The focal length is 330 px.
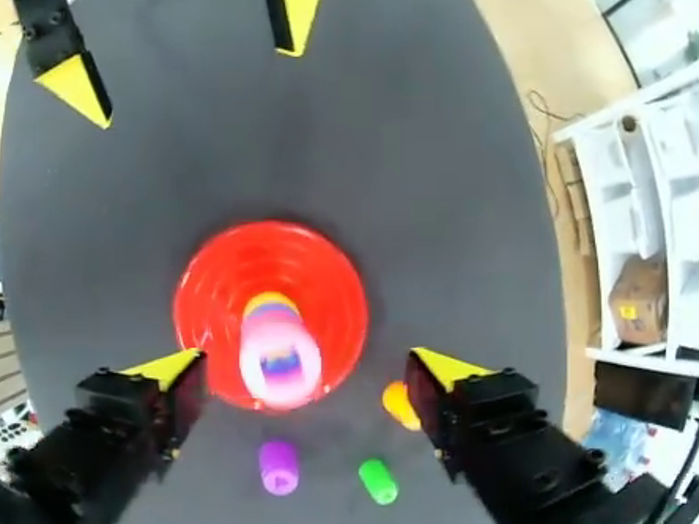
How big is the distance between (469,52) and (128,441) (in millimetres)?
483

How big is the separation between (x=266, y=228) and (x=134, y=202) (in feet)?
0.437

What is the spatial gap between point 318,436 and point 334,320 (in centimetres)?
13.0

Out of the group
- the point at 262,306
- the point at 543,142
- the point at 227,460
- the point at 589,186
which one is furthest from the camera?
the point at 543,142

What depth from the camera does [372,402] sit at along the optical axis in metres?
0.319

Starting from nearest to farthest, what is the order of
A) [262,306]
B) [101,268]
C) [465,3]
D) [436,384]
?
[436,384] → [262,306] → [101,268] → [465,3]

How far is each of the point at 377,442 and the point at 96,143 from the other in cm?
42.7

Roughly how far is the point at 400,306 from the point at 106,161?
1.075 ft

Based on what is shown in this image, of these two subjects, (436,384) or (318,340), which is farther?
(318,340)

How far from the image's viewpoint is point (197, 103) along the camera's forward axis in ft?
0.899

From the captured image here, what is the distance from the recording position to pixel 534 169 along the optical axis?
0.377m

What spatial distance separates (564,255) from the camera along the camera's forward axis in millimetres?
1283

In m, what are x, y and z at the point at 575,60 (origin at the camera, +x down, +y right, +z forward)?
(-1.177, 1.426, 1.402)

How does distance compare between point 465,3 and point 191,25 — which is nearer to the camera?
point 191,25

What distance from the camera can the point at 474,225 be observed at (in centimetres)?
34.9

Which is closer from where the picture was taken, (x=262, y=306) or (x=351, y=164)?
(x=262, y=306)

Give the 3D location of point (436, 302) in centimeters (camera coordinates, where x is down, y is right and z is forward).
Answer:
(4.3, 9.1, 33.7)

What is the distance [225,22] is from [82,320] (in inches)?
13.81

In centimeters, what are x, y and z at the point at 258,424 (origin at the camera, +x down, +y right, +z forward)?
(16.0, -8.5, 29.0)

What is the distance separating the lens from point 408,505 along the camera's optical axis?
0.332 metres

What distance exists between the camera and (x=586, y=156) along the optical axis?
3.834 feet

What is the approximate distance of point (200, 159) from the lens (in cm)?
27.7

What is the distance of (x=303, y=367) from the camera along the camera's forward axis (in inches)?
5.42
